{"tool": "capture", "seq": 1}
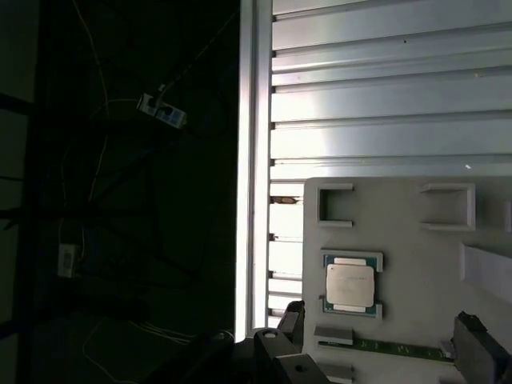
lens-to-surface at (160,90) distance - 1222 mm
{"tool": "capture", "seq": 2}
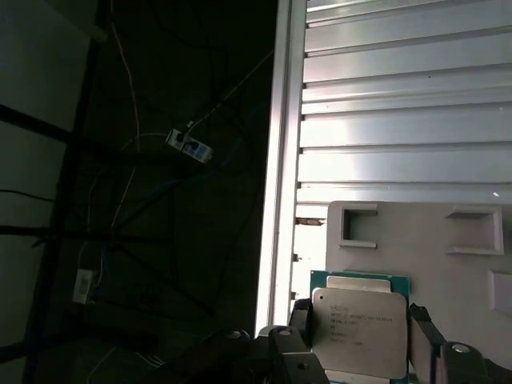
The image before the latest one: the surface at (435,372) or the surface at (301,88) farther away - the surface at (301,88)
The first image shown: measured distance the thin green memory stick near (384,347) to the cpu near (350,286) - 61 mm
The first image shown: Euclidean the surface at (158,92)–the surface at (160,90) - 11 mm
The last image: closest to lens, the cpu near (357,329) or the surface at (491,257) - the cpu near (357,329)
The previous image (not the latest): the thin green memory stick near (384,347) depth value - 281 mm
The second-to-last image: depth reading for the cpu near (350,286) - 292 mm
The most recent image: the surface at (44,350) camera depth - 1368 mm
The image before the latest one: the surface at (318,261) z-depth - 309 mm
